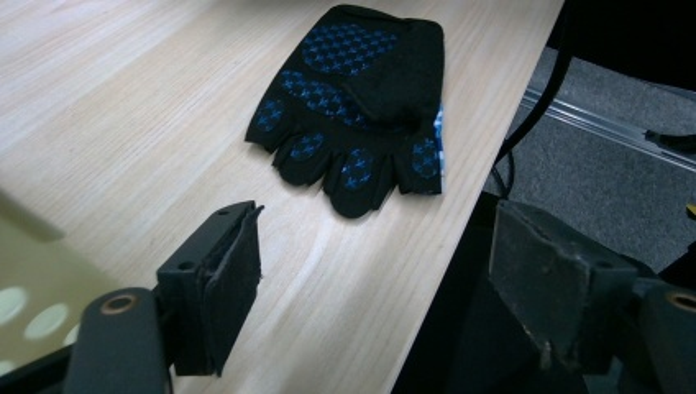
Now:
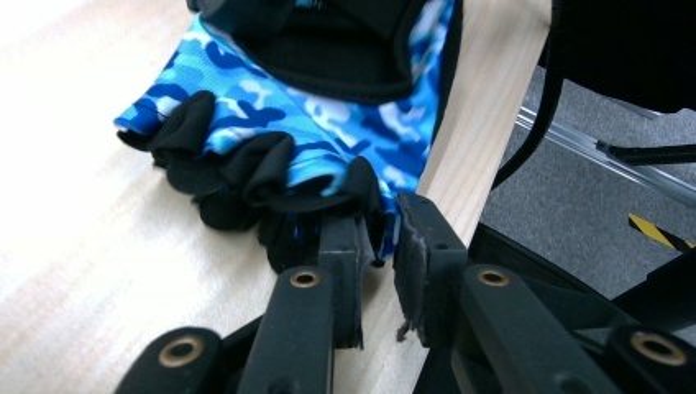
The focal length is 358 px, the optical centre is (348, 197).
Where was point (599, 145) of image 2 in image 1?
[649, 135]
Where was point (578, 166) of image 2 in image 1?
[626, 158]
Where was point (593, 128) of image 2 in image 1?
[641, 118]
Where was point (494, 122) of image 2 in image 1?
[506, 92]
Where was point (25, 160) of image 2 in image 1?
[162, 131]
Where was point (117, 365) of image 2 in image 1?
hidden
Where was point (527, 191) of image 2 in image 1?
[570, 185]
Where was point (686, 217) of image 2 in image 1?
out of view
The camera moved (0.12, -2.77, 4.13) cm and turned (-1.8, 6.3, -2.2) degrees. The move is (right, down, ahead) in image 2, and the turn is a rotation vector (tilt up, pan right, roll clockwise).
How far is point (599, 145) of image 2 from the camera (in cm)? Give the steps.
Match in image 1: (649, 135)
Lens distortion: small
With the camera's turn undone = (649, 135) rotated by (1.8, -6.3, 2.2) degrees = (591, 139)
Parallax in x = 591 - 599 = -8 px, too small to triangulate
Estimated depth ≈ 120.7 cm
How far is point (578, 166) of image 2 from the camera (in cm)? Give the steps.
Match in image 1: (626, 158)
Lens distortion: small
With the camera's turn undone = (626, 158) rotated by (1.8, -6.3, 2.2) degrees = (570, 159)
Parallax in x = 570 - 578 = -8 px, too small to triangulate
Estimated depth ≈ 113.8 cm
